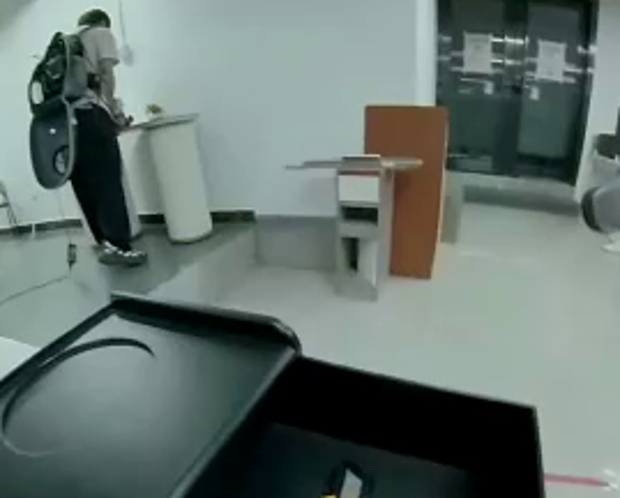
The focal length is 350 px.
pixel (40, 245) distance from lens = 282 centimetres
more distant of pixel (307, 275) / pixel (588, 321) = pixel (307, 275)
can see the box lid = yes
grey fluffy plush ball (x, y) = not in frame
